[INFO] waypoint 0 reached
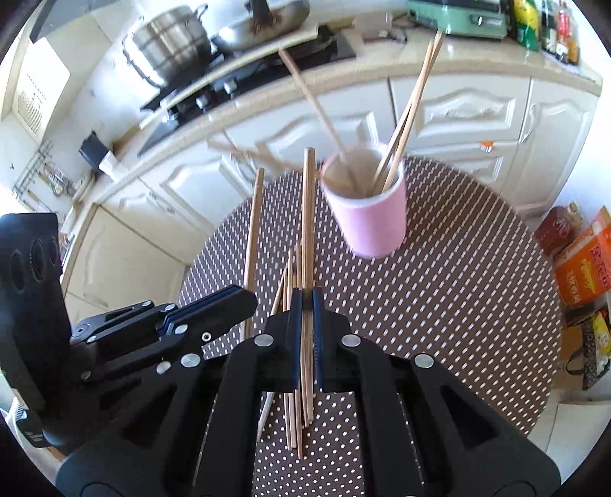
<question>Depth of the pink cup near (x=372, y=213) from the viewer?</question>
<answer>About 0.200 m from the camera.</answer>
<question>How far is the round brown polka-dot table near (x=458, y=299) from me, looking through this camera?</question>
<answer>Maybe 0.215 m.</answer>
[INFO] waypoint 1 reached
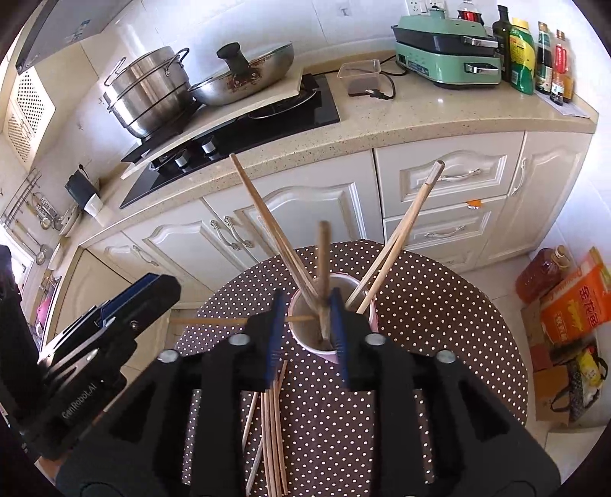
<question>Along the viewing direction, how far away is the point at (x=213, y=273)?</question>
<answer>Around 0.830 m.</answer>
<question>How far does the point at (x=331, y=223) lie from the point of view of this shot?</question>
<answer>Maybe 0.601 m.</answer>
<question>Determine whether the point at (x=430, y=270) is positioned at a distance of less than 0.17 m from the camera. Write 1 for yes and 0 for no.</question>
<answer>0</answer>
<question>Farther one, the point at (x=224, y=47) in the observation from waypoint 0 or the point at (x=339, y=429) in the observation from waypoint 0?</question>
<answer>Farther: the point at (x=224, y=47) in the observation from waypoint 0</answer>
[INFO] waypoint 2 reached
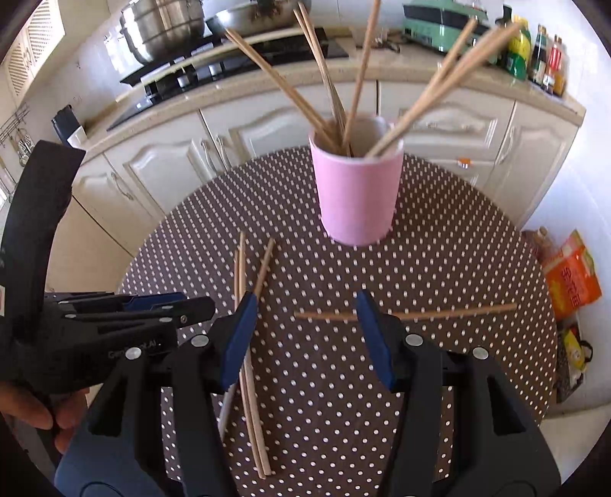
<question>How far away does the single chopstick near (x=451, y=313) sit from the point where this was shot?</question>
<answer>About 0.185 m from the camera.</answer>
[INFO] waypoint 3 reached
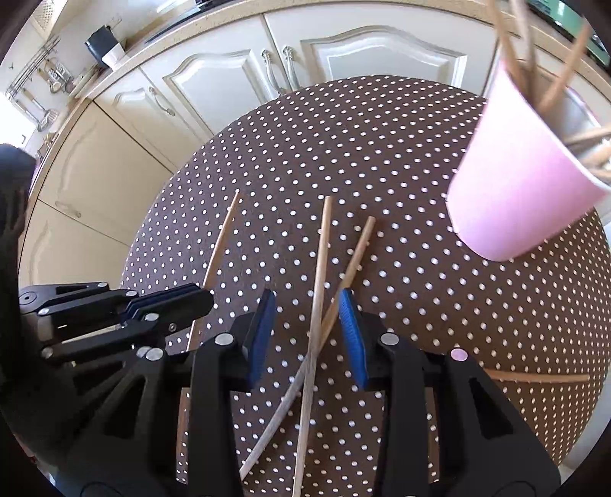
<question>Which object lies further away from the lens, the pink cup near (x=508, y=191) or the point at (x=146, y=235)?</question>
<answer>Probably the point at (x=146, y=235).</answer>
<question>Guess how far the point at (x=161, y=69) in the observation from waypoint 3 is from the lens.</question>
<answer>Maybe 0.402 m.</answer>
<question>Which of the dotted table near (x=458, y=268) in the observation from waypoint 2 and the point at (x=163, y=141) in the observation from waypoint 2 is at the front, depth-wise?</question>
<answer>The dotted table near (x=458, y=268) in the observation from waypoint 2, by the look of it.</answer>
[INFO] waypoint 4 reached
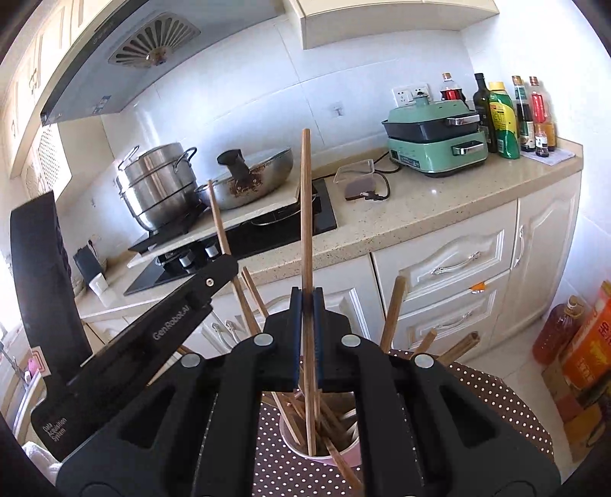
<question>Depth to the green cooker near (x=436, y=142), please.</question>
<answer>Around 0.483 m.</answer>
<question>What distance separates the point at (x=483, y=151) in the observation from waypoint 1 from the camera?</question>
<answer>0.396 m, roughly.</answer>
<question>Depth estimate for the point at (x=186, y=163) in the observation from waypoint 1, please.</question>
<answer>Roughly 0.566 m.</answer>
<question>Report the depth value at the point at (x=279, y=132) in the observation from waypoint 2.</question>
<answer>Approximately 0.516 m.</answer>
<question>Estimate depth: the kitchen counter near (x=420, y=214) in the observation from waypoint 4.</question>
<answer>The kitchen counter near (x=420, y=214) in the observation from waypoint 4 sits about 0.425 m away.</answer>
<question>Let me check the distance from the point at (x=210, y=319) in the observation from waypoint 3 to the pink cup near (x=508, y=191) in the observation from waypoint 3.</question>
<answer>I'd say 0.205 m.</answer>
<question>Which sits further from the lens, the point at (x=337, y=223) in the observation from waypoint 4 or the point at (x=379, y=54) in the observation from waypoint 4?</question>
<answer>The point at (x=379, y=54) in the observation from waypoint 4 lies farther out.</answer>
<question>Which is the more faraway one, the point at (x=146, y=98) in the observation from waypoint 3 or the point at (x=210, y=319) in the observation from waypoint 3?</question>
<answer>I think the point at (x=146, y=98) in the observation from waypoint 3.</answer>
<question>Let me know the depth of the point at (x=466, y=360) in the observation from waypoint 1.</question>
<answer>Somewhere near 0.211 m.</answer>
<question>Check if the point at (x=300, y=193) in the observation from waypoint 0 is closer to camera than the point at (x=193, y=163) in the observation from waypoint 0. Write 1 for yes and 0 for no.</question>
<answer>1</answer>
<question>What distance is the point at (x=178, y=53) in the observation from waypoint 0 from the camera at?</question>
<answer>It's about 0.475 m away.</answer>
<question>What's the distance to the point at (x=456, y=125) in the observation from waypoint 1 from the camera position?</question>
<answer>It's about 0.353 m away.</answer>
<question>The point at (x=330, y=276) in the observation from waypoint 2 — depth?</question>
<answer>Looks like 0.228 m.</answer>
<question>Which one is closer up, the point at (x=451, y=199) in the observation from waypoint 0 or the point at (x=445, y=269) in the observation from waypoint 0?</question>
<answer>The point at (x=445, y=269) in the observation from waypoint 0 is the nearer one.</answer>
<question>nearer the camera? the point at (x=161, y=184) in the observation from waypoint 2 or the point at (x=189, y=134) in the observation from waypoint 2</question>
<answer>It's the point at (x=189, y=134) in the observation from waypoint 2.</answer>
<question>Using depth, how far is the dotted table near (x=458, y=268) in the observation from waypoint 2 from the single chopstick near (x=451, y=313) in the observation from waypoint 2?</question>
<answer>~0.051 m</answer>
